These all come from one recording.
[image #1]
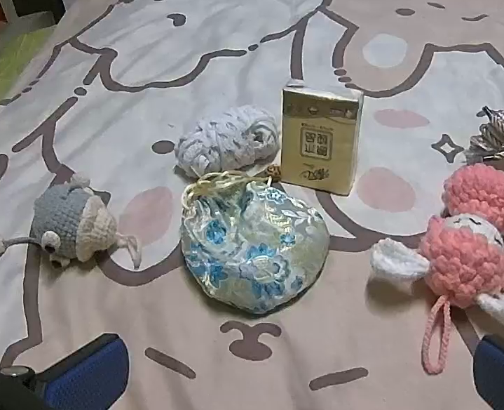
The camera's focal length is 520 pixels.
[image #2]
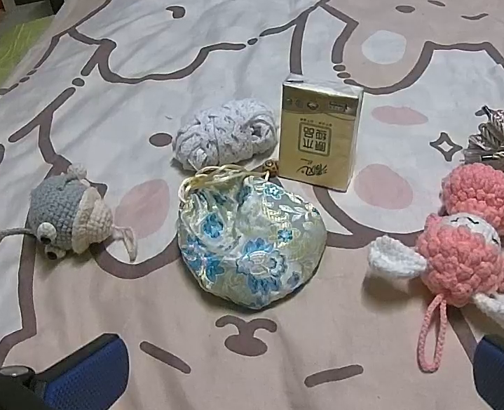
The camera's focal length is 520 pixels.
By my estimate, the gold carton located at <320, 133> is 35.6 cm from the camera.
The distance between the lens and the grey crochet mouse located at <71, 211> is 33.0 cm.
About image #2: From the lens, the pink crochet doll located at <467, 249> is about 27.5 cm away.
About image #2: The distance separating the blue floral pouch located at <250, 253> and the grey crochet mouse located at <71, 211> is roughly 12.2 cm.
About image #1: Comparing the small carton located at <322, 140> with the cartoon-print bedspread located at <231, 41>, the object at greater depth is the cartoon-print bedspread.
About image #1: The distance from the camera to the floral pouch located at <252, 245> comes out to 31.4 cm.
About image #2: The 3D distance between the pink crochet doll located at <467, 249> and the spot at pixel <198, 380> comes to 16.7 cm.
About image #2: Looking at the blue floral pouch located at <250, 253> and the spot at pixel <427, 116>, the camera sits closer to the blue floral pouch located at <250, 253>.
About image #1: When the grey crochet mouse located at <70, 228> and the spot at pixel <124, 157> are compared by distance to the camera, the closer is the grey crochet mouse located at <70, 228>.
